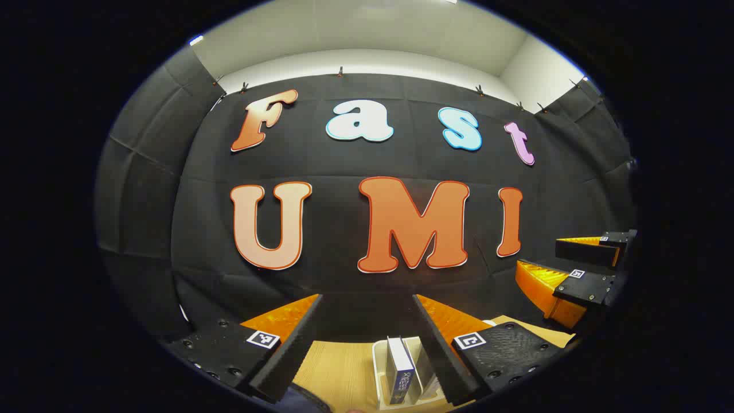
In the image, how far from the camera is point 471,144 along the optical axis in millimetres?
572

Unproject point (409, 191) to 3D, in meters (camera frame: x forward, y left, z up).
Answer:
(0.543, -0.130, 0.066)

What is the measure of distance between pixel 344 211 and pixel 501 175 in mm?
620

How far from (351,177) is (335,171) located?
5.4 cm

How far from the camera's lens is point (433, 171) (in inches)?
21.97

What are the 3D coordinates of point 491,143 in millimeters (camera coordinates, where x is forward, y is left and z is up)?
(577, -514, 314)

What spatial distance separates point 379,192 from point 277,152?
0.380 m

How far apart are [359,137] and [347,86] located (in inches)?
12.16

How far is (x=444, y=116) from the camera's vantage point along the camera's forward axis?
58.8 cm

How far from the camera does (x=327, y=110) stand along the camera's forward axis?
0.571 m

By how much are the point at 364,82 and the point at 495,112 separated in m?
0.630

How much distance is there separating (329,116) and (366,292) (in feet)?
2.252

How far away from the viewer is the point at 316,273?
522 mm

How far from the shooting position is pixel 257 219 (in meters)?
0.531

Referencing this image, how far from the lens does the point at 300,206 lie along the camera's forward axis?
529 millimetres

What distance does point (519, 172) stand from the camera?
0.575 metres

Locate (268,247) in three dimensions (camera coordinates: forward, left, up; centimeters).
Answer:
(52.6, 31.9, -13.4)

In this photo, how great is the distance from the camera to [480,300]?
20.83 inches
